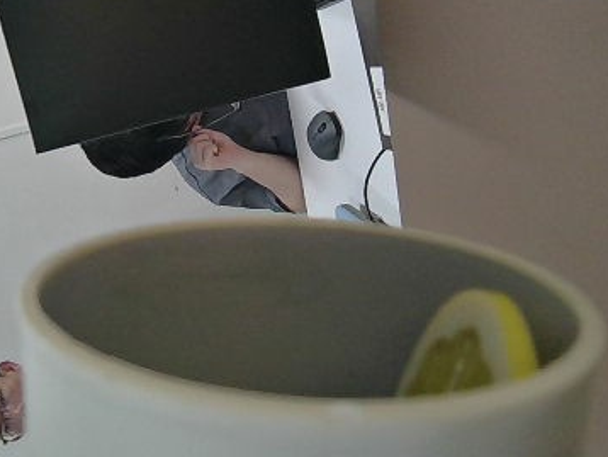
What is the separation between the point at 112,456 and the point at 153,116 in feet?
2.373

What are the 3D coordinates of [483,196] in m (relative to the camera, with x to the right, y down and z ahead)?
(0.146, -0.027, 0.670)

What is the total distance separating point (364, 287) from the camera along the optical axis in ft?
0.506

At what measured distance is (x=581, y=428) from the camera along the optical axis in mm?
114

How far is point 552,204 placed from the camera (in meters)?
0.576

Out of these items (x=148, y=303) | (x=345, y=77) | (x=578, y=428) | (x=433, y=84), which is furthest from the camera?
(x=345, y=77)

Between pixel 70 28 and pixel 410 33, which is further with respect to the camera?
pixel 70 28

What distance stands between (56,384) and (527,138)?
53.6 centimetres

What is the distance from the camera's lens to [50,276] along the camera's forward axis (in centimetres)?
11.8

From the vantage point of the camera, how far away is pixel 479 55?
0.603 m

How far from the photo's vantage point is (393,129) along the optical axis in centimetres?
80.2

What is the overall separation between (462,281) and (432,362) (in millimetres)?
17

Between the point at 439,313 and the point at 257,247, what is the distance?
3.6 cm

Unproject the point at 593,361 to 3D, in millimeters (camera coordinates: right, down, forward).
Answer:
(41, 19, 119)

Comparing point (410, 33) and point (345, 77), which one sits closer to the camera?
point (410, 33)

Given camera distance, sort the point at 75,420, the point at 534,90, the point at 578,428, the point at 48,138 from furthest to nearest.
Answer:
the point at 48,138 > the point at 534,90 > the point at 578,428 > the point at 75,420

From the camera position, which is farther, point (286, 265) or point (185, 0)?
point (185, 0)

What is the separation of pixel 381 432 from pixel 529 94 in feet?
1.712

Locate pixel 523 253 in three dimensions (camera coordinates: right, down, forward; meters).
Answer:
(0.169, 0.019, 0.637)

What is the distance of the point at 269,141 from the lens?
5.108ft

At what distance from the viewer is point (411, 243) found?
0.152 meters

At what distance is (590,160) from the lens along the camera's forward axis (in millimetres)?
520
